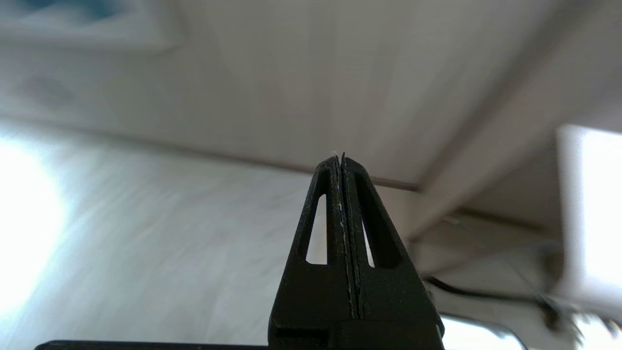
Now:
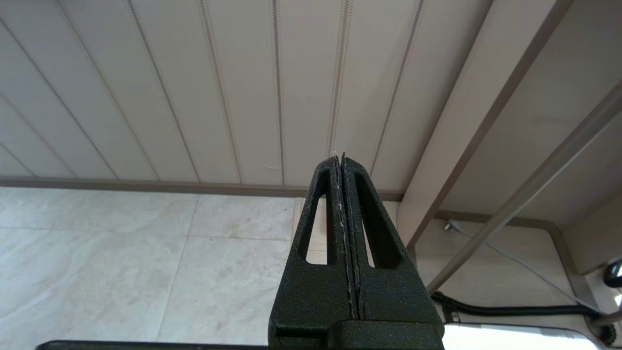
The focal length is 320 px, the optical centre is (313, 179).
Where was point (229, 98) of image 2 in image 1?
[280, 116]
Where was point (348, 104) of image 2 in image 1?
[377, 130]
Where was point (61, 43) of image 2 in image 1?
[157, 74]
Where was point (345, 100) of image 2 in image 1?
[375, 127]
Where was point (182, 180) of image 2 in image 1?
[239, 155]
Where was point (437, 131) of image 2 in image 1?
[450, 157]
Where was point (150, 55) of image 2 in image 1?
[222, 86]
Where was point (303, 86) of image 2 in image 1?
[341, 115]
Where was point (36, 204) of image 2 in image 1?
[131, 161]
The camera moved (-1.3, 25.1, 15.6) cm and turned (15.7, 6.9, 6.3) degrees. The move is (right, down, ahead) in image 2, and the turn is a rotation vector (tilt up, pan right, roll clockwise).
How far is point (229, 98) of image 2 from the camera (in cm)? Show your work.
Same point in image 1: (280, 116)
Lens distortion: small
Without the rotation = (280, 116) rotated by (-15.7, -6.9, -6.3) degrees = (239, 210)
Disparity in y = 210 - 98 = 112 px
Pixels from centre = 210 - 179 = 31 px
Depth = (focal length × move down - pixels from centre × move ahead) / disparity = (320 × 25.1 - 31 × 15.6) / 112 = (8032 - 483.6) / 112 = 7548.4 / 112 = 67.4 cm
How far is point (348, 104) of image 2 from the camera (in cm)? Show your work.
Same point in image 1: (377, 130)
Lens distortion: small
Without the rotation = (377, 130) rotated by (-15.7, -6.9, -6.3) degrees = (336, 214)
Disparity in y = 214 - 104 = 110 px
Pixels from centre = 214 - 179 = 35 px
Depth = (focal length × move down - pixels from centre × move ahead) / disparity = (320 × 25.1 - 35 × 15.6) / 110 = (8032 - 546) / 110 = 7486 / 110 = 68.1 cm
